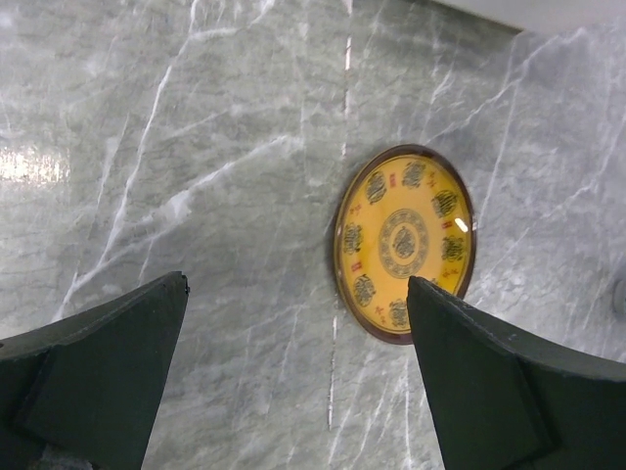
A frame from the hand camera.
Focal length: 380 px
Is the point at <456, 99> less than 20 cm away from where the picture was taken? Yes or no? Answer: No.
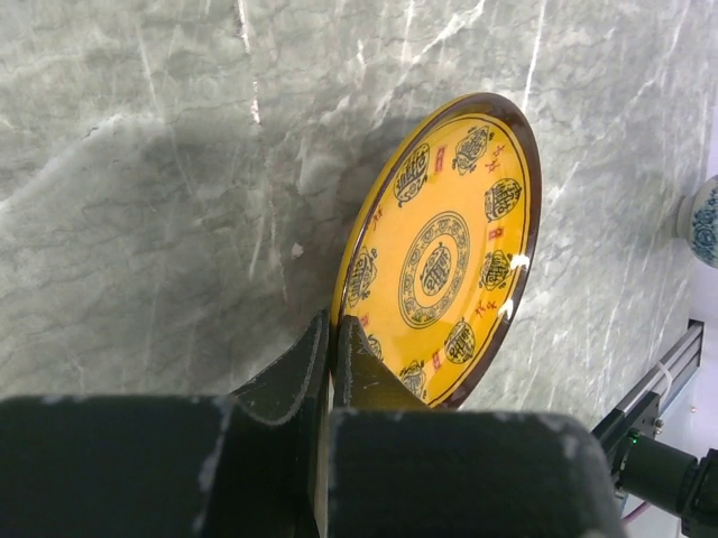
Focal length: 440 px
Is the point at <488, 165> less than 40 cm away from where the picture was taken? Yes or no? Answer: Yes.
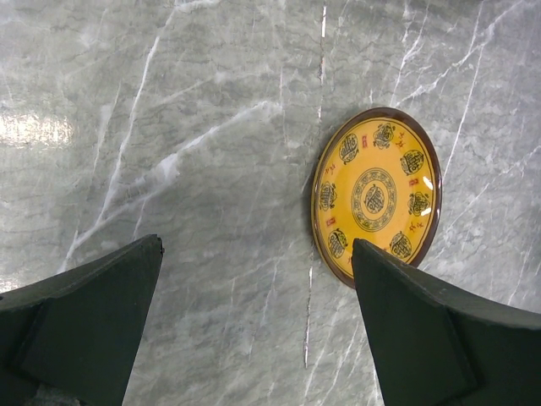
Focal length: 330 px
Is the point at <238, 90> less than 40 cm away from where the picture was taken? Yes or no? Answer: Yes.
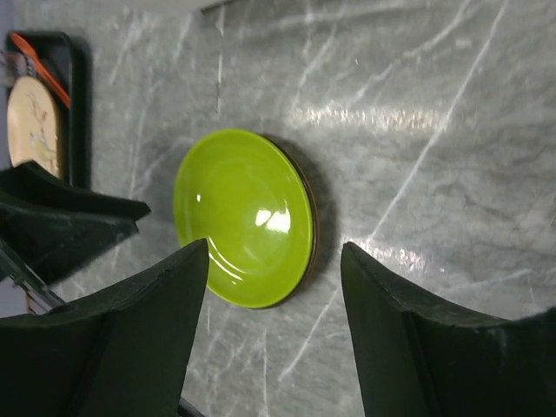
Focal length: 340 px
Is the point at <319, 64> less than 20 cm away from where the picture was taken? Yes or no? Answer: No.
